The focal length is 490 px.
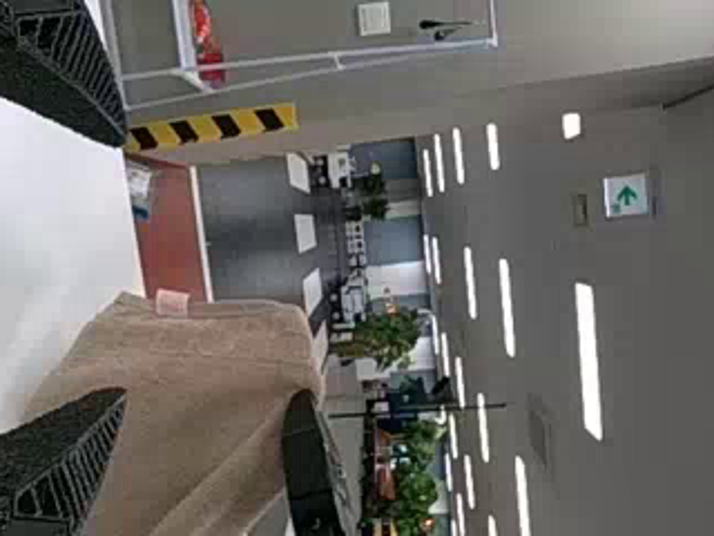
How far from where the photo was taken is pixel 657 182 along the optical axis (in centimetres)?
289.9

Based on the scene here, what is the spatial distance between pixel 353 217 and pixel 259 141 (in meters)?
6.54

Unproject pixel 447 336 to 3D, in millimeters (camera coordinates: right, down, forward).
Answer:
(1572, 1209, 8733)

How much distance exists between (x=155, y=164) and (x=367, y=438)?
322.49 inches

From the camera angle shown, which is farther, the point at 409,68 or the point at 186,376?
the point at 409,68

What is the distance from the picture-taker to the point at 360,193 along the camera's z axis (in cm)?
875.2

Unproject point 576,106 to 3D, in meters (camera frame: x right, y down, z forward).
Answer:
(1.092, -0.811, 2.495)

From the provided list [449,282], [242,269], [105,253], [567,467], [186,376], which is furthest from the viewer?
[449,282]

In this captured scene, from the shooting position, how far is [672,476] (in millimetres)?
3096

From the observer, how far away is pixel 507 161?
19.183ft

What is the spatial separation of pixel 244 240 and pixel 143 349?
371.3cm

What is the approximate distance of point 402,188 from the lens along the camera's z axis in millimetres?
8728

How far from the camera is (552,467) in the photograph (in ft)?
17.76

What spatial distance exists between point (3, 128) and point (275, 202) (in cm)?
518.4

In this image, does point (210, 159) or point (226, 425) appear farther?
point (210, 159)

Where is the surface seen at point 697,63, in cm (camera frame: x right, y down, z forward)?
(130.6, -78.9, 195.4)

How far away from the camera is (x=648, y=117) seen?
289.4 cm

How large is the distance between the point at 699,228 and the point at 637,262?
2.131 ft

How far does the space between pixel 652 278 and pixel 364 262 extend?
20.512 ft

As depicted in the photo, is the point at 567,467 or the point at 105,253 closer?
the point at 105,253

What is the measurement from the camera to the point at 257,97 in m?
2.00

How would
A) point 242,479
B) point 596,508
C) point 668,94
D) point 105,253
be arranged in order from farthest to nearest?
1. point 596,508
2. point 668,94
3. point 105,253
4. point 242,479

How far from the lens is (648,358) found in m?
3.21
